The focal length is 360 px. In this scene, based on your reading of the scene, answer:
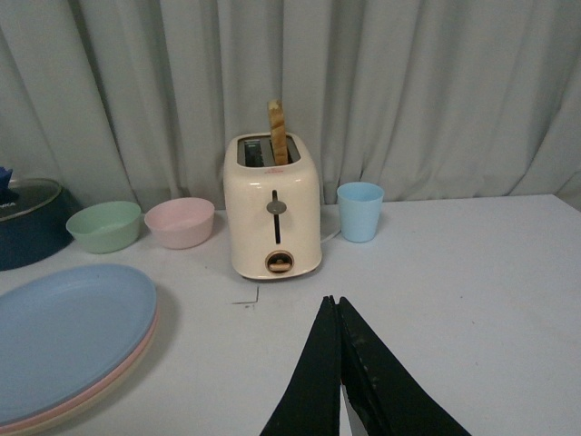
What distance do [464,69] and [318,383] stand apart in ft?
2.125

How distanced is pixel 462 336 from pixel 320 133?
1.231 feet

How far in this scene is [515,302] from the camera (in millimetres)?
475

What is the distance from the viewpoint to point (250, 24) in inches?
20.83

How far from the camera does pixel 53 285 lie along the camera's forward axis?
0.502m

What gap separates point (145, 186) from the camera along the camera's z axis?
67.5 centimetres

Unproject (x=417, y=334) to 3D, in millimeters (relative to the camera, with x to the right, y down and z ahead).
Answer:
(152, 135, 433)

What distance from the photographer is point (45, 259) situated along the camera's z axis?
0.601m

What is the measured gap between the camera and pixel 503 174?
70.7 centimetres

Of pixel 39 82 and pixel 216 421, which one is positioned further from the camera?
pixel 39 82

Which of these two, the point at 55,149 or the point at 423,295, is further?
the point at 55,149

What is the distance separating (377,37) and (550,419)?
0.520 m

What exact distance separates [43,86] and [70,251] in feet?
0.880

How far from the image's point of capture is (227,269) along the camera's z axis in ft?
1.821

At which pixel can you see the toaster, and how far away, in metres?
(275, 208), 0.434 metres

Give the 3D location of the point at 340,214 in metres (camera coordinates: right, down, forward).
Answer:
(0.083, -0.013, 0.602)

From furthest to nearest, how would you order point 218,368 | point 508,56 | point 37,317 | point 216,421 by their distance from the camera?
point 508,56 > point 37,317 > point 218,368 > point 216,421

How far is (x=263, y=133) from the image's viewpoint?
620 millimetres
